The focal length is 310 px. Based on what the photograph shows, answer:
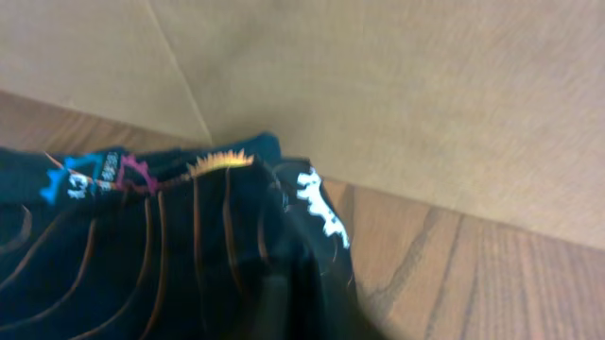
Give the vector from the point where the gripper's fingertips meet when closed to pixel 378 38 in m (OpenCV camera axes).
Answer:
(0.036, -0.094, 0.043)

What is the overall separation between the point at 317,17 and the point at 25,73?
0.298m

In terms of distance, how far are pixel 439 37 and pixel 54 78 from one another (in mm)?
312

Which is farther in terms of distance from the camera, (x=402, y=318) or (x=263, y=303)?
(x=402, y=318)

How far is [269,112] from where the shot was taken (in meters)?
0.207

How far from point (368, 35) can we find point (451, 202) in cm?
13.9

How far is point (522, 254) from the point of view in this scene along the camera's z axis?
0.201 m

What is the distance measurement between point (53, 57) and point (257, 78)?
0.605 ft

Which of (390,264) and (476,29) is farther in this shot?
(390,264)

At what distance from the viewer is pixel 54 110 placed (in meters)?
0.310

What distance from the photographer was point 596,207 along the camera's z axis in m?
0.173

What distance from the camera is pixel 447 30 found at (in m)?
0.124

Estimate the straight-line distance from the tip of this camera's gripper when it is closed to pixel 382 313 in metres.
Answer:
0.118

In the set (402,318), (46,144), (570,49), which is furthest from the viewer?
(46,144)

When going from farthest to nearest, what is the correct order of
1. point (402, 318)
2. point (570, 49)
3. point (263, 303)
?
point (402, 318) → point (570, 49) → point (263, 303)

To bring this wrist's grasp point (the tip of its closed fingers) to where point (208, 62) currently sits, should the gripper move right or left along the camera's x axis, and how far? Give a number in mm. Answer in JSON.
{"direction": "left", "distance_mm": 56}

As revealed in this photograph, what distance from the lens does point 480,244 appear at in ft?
0.679

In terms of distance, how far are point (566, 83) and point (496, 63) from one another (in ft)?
0.093

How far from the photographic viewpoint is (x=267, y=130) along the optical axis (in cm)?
22.3

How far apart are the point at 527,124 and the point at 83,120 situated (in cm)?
35.6

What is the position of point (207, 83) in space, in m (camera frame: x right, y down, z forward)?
(-0.062, -0.057, 0.204)

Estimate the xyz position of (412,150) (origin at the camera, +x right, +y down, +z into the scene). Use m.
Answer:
(0.069, -0.011, 0.188)

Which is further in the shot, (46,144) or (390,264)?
(46,144)

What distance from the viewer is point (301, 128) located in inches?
8.19

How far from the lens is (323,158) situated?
22.7cm

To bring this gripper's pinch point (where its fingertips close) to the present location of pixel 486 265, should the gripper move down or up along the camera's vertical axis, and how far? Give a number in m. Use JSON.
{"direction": "down", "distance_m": 0.029}

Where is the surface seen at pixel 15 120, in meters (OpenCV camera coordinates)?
(-0.285, -0.049, 0.305)
